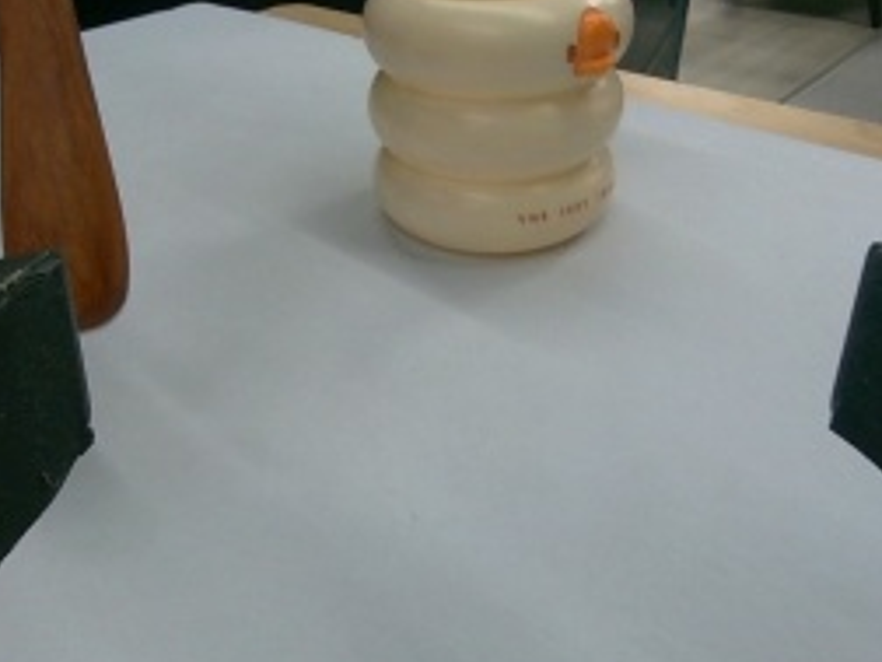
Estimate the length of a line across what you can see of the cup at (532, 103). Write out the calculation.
Actual span ≈ 9.6 cm
Opposite edges: (369, 103), (621, 103)
Apparent span = 621 - 369 = 252 px
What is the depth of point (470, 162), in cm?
28.2
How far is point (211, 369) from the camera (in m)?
0.257
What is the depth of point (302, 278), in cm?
30.2
